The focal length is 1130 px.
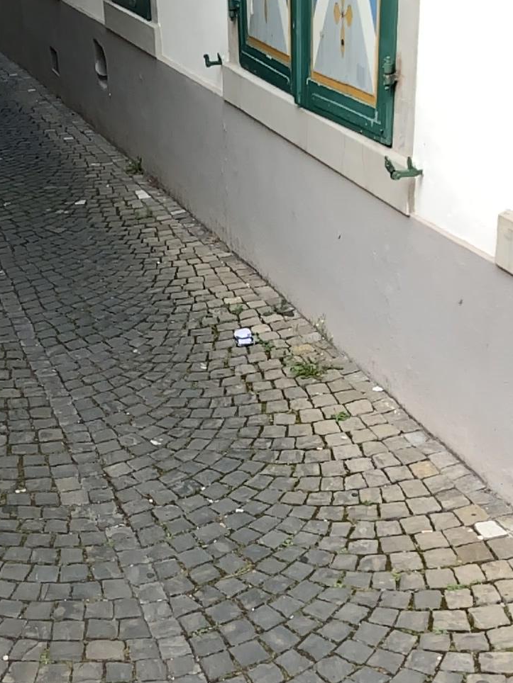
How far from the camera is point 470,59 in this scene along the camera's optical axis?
9.93ft

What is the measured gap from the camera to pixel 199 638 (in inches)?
106

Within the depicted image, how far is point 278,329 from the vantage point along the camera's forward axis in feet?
14.4

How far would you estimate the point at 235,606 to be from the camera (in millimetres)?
2809

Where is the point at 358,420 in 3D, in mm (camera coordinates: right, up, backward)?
(331, -256, -3669)

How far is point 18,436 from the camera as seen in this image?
3696 mm

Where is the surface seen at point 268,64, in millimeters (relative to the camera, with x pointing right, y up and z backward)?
(44, 1081, -4472)

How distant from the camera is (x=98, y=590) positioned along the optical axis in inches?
113

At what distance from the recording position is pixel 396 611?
8.98 feet

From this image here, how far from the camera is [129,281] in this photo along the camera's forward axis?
498 cm

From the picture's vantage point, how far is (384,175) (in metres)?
3.61

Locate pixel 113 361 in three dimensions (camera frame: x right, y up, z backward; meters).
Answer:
(-0.54, -0.08, -4.25)
